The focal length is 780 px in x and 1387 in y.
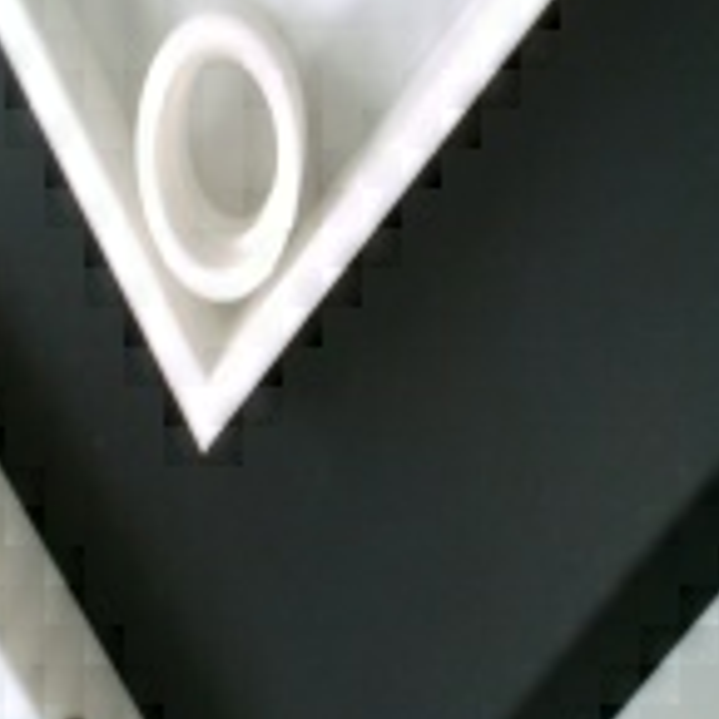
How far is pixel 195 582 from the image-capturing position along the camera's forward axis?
20.1cm

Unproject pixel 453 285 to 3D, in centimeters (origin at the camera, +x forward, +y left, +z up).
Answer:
(19.0, -2.3, 1.0)

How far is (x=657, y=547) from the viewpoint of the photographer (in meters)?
0.202

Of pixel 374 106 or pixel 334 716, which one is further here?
pixel 334 716

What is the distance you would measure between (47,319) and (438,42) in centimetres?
10.0

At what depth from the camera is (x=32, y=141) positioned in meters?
0.183

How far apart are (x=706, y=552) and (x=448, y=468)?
6.9 cm

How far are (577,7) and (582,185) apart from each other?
23mm

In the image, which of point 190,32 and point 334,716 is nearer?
point 190,32

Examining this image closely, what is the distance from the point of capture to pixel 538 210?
18.7 cm

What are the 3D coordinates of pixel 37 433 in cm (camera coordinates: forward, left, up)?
(19.4, 7.9, -1.0)

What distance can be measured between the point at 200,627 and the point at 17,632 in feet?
0.144

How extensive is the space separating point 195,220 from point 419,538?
0.237 feet

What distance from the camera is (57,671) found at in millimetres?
183

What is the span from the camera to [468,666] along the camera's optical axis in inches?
8.11

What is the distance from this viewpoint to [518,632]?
205 mm

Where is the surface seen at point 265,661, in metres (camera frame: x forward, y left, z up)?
(0.205, 0.025, -0.045)

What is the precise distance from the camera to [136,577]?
0.658 ft

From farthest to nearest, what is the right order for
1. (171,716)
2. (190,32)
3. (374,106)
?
(171,716) > (374,106) > (190,32)

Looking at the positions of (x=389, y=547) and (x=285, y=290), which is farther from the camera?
(x=389, y=547)

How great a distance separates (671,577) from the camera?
20.3 cm

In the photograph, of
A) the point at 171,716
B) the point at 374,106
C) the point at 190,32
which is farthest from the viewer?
the point at 171,716

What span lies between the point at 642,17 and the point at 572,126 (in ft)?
0.067
